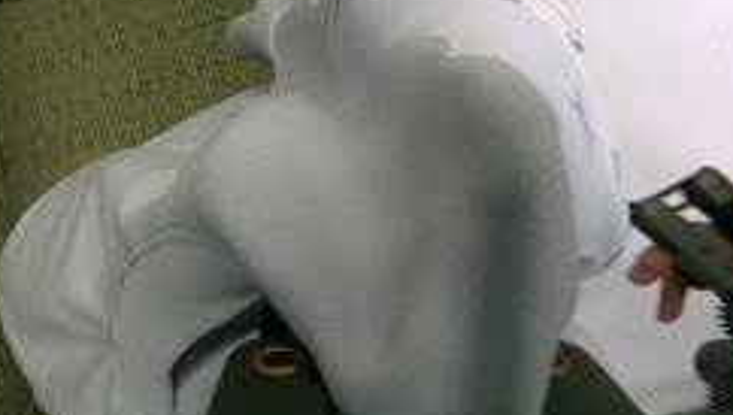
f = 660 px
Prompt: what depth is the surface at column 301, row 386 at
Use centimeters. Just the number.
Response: 7.2

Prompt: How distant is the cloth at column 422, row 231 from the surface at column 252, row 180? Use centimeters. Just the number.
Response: 2.7

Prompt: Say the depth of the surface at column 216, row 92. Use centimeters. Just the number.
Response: 40.5

